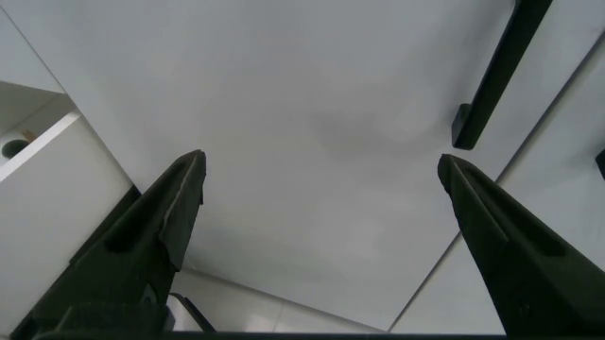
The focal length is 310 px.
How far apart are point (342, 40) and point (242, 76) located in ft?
0.28

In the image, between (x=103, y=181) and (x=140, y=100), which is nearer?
(x=140, y=100)

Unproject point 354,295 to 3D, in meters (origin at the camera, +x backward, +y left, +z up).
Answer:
(-0.465, -0.081, -0.187)

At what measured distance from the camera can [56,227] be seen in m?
0.37

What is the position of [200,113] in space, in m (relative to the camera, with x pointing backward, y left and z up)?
(-0.284, 0.092, 0.052)

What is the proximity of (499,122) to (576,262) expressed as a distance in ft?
0.46

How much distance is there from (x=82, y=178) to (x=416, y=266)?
41.3 centimetres

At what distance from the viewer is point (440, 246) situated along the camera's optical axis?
30.4 centimetres

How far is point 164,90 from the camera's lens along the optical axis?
0.911 feet

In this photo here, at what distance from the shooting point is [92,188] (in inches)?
15.76

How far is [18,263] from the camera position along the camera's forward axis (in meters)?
0.35

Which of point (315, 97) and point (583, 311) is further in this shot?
point (315, 97)

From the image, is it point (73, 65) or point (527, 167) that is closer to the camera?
point (527, 167)

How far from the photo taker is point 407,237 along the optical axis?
0.31 metres

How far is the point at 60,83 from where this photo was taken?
0.32m

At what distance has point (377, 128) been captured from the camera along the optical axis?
229mm

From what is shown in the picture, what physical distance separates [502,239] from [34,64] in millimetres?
413

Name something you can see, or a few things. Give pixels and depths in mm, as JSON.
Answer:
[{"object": "black handle", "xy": [496, 76], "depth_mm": 150}]
